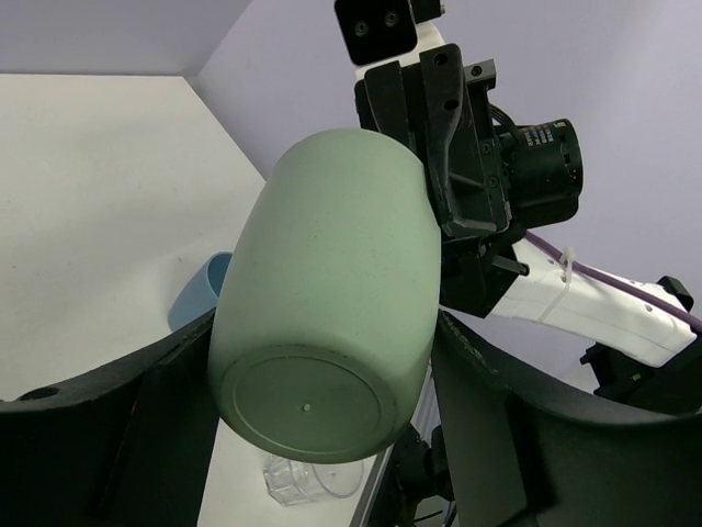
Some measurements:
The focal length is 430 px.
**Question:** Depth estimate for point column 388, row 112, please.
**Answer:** The camera is 8.5 inches from point column 388, row 112.

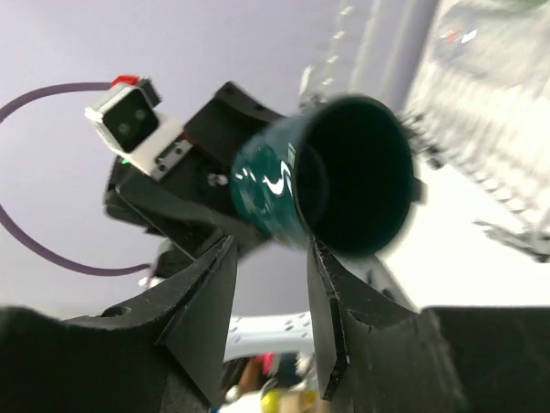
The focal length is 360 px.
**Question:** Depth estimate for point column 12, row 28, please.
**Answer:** The camera is 24.7 inches from point column 12, row 28.

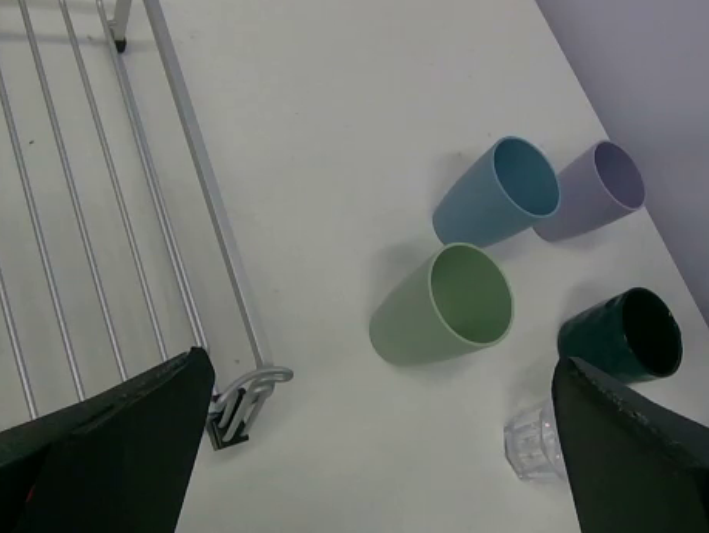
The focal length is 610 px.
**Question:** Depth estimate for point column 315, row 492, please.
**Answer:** The camera is 16.6 inches from point column 315, row 492.

